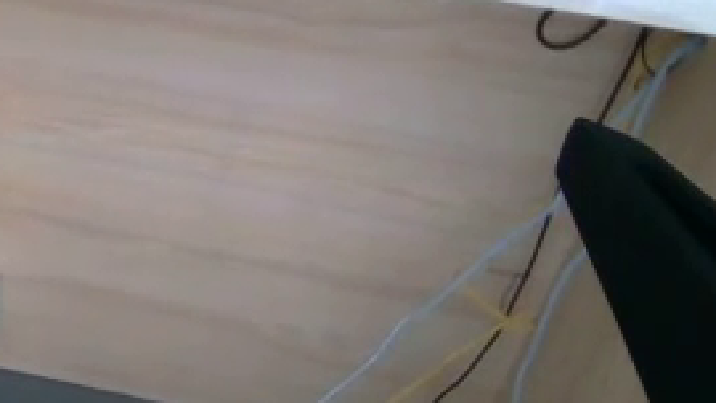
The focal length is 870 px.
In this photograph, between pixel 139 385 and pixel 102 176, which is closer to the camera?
pixel 102 176

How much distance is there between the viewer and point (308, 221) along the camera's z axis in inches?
41.53

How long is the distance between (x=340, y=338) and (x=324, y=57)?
1.350 feet

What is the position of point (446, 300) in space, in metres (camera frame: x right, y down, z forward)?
(0.100, 0.123, 1.114)

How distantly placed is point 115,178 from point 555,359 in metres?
0.54

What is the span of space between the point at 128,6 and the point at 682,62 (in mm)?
529

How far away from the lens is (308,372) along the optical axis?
1.21 m

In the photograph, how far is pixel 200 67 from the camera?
3.040 ft

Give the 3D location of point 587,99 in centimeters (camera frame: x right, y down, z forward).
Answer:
(22.4, -10.3, 95.5)

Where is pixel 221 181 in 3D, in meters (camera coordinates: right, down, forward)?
(-0.164, -0.021, 1.020)

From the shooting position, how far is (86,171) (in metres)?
1.01

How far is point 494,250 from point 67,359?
0.62 m

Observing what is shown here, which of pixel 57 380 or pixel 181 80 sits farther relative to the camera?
pixel 57 380

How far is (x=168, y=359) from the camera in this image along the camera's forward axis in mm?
1213

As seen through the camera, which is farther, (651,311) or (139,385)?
(139,385)

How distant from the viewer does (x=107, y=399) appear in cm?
123.3

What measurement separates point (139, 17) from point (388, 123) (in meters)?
0.29

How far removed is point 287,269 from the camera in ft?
3.61

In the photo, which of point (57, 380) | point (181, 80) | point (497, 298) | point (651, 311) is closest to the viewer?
point (651, 311)

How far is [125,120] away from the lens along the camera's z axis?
3.170ft

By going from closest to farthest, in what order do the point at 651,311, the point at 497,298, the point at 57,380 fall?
1. the point at 651,311
2. the point at 497,298
3. the point at 57,380

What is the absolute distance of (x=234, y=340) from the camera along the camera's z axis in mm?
1182

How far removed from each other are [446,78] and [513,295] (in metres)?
0.30
